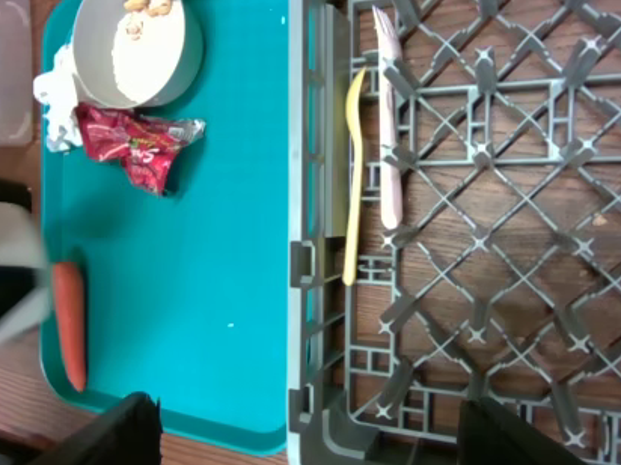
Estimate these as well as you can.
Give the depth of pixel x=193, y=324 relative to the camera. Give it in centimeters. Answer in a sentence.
The camera is separated from pixel x=193, y=324 by 45.3 cm.
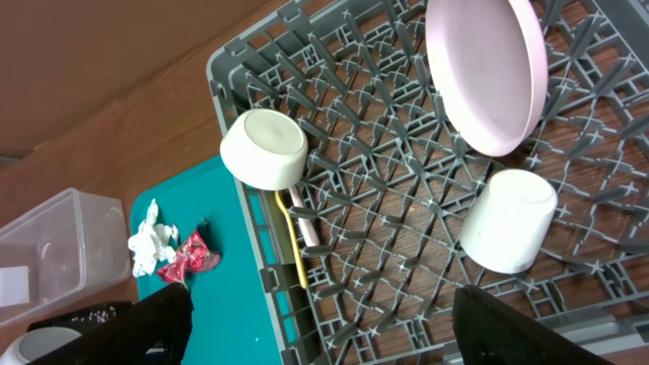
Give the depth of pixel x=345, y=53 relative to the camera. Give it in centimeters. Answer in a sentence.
The camera is separated from pixel x=345, y=53 by 49.7 cm.
